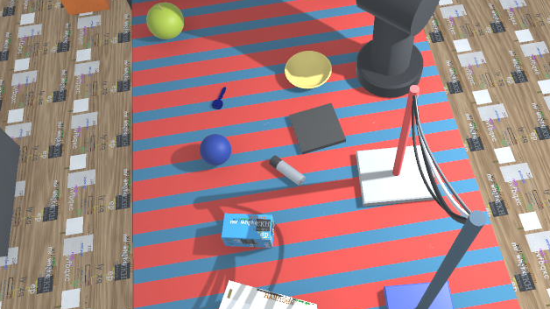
Query: Camera-wise, the ball at (215,150) or point (431,308), which is closer?
Result: Point (431,308).
Query: Is the box at (248,230) or is point (6,66) the farther one from the camera?
Result: Point (6,66).
Query: Report the depth value at the tile at (317,128).
Result: Roughly 92.9 cm.
Query: In this image, is point (318,65) over 80 cm away from the camera? Write 1 for yes and 0 for no.
Result: 1
Query: camera to point (218,17) longer than camera to point (425,298)? Write 1 for yes and 0 for no.
Result: 1
Query: How far into the scene is point (341,35), counting from the camera?
Result: Roughly 103.5 cm.
Query: What's the camera's distance to point (200,68)?
Result: Roughly 102.8 cm.
Query: need distance the box at (248,230) to the ball at (215,150)
Result: Roughly 14.9 cm.
